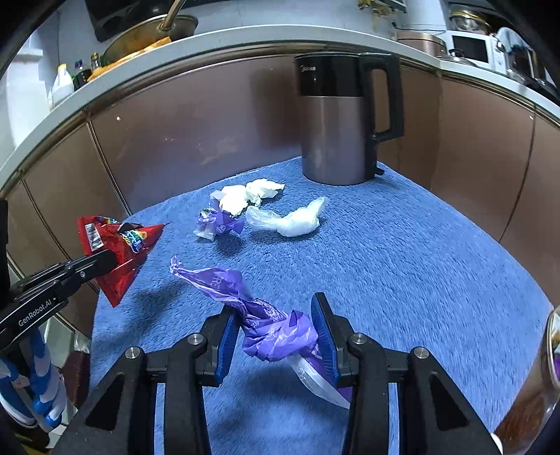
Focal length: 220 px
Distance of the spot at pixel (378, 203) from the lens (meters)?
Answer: Roughly 0.309 meters.
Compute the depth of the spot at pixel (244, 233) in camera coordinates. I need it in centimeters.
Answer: Roughly 30.4 centimeters.
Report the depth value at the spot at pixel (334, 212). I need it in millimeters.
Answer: Roughly 307 millimeters.
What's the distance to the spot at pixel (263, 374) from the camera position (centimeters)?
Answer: Roughly 15.8 centimeters.
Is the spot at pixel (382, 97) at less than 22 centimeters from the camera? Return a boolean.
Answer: False
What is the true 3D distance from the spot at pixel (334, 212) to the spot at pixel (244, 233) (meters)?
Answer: Roughly 0.135 meters.
